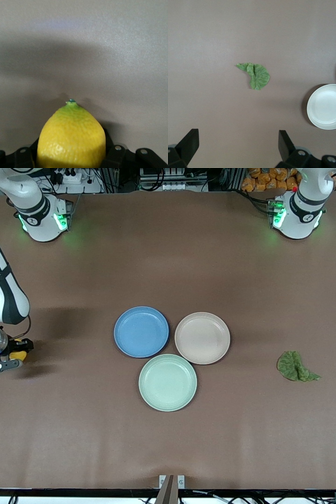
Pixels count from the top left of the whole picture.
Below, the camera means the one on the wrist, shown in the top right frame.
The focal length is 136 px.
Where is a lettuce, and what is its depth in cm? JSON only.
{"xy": [255, 74], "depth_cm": 56.7}
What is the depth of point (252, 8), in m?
0.535
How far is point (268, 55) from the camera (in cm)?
56.1
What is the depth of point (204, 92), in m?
0.588
